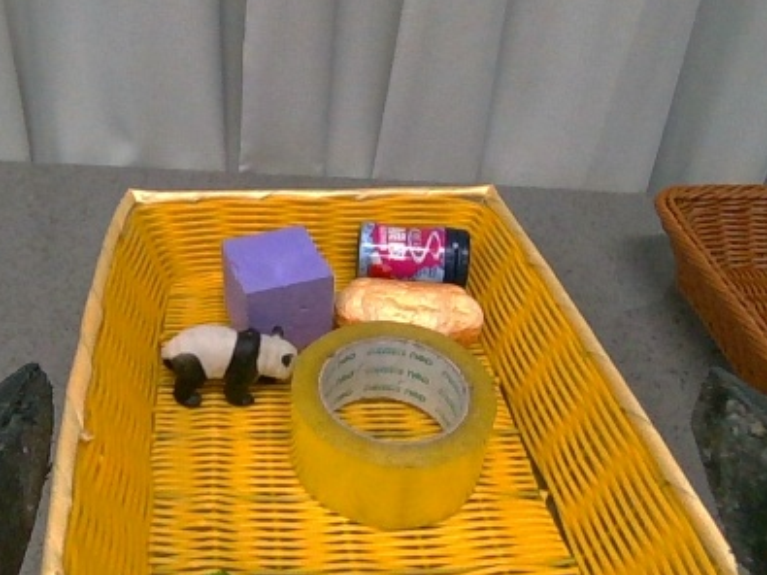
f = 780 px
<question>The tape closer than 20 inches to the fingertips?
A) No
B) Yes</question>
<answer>B) Yes</answer>
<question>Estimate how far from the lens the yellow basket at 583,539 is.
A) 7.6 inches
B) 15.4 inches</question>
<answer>B) 15.4 inches</answer>
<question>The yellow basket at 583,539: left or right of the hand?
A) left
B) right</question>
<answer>B) right</answer>
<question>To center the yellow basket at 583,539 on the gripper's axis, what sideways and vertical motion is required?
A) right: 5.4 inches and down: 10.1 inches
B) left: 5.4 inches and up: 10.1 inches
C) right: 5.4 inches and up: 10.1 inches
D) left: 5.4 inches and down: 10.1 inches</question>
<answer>A) right: 5.4 inches and down: 10.1 inches</answer>
